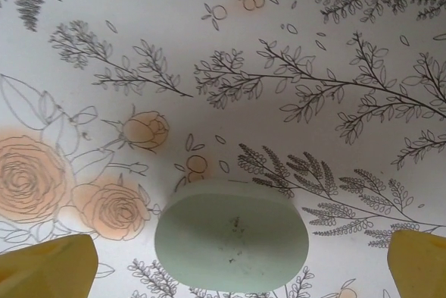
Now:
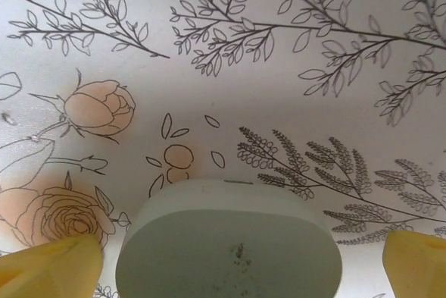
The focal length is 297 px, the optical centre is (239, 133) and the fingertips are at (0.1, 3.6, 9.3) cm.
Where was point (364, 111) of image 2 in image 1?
[328, 133]
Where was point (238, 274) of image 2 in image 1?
[235, 239]
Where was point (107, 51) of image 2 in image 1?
[152, 93]
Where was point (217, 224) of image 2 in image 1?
[222, 204]
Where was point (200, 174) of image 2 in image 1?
[211, 176]
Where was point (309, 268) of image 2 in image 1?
[286, 239]
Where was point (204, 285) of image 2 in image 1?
[211, 247]
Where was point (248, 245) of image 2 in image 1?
[242, 218]
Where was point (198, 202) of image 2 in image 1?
[210, 191]
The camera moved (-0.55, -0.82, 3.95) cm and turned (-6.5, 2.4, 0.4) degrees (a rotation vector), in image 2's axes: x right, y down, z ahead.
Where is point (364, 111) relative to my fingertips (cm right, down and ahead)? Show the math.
Same point in image 1: (328, 133)
Lens distortion: small
With the camera's turn undone = (328, 133) rotated by (6.5, -2.4, -0.4) degrees = (315, 99)
Disparity in x = 315 - 364 = -49 px
Pixels from centre = 315 - 239 = 76 px
Depth = (focal length * move right - pixels from centre * move ahead) / disparity = (297 * (-0.55) - 76 * 3.95) / (-49) = (-163.35 - 300.2) / (-49) = -463.55 / (-49) = 9.5 cm
Right of the camera = (x - centre x) * depth / focal length = (364 - 239) * 9.5 / 297 = 4.0 cm
Down from the camera = (y - centre y) * depth / focal length = (111 - 133) * 9.5 / 297 = -0.7 cm
From the fingertips = (right, down, depth) - fingertips = (4.0, -0.7, 9.5) - (0.1, 3.6, 9.3) = (3.9, -4.3, 0.2) cm
Would closing now pinch that exact spot? no
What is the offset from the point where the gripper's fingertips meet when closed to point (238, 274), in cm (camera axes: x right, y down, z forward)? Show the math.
Same point in image 1: (235, 239)
Lens distortion: small
With the camera's turn undone = (235, 239) rotated by (6.5, -2.4, -0.4) degrees = (223, 203)
Disparity in y = 203 - 274 = -71 px
Pixels from centre = 203 - 133 = 70 px
Depth = (focal length * move down - pixels from centre * move ahead) / disparity = (297 * (-0.82) - 70 * 3.95) / (-71) = (-243.54 - 276.5) / (-71) = -520.04 / (-71) = 7.3 cm
Right of the camera = (x - centre x) * depth / focal length = (238 - 239) * 7.3 / 297 = 0.0 cm
Down from the camera = (y - centre y) * depth / focal length = (274 - 133) * 7.3 / 297 = 3.5 cm
From the fingertips = (right, down, depth) - fingertips = (0.0, 3.5, 7.3) - (0.1, 3.6, 9.3) = (-0.1, -0.1, -2.0) cm
Would closing now pinch that exact spot? yes
